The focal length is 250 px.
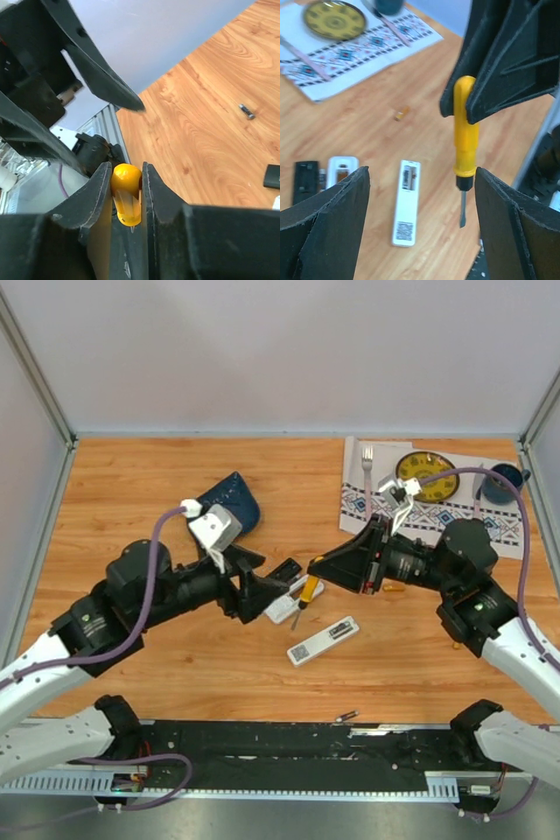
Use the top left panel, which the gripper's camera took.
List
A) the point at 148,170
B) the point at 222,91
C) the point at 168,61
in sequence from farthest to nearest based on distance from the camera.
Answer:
the point at 168,61 → the point at 222,91 → the point at 148,170

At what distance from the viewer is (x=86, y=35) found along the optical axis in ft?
0.666

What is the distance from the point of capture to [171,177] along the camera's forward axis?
1.739ft

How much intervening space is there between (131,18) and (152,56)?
0.131 metres

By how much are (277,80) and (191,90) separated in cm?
19.6

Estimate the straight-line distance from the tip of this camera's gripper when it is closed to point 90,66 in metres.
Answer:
0.098

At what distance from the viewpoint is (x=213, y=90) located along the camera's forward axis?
596mm

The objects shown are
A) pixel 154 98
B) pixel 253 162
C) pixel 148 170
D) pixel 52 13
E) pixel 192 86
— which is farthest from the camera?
pixel 154 98

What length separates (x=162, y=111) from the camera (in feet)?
2.188

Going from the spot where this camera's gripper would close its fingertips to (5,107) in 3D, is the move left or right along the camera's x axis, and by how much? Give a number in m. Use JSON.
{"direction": "left", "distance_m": 0.080}

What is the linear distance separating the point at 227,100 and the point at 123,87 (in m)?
0.414

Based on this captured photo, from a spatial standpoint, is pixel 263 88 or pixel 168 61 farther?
pixel 168 61

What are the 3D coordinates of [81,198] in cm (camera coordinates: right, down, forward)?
(-2.1, 2.1, 8.9)

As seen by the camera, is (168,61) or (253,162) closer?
(253,162)

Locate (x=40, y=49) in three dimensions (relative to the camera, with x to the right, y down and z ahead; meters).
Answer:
(-0.085, -0.077, 0.208)

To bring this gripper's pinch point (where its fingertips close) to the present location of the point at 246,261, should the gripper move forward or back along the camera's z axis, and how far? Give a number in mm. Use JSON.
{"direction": "back", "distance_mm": 118}

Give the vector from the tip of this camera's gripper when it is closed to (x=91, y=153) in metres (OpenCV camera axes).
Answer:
(-0.087, 0.010, 0.370)

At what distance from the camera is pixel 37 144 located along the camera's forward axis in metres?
0.202

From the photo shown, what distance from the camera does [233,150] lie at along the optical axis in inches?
18.93

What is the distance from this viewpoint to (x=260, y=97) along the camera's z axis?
509 mm

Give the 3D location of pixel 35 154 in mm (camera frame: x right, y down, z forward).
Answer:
(-91, 12, 213)

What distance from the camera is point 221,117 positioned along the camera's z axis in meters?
0.539

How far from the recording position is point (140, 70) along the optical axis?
783 mm

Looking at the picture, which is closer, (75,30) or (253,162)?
(75,30)

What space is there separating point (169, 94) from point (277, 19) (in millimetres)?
302

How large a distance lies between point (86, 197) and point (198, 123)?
0.505 m

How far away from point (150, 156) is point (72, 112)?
1.208 feet
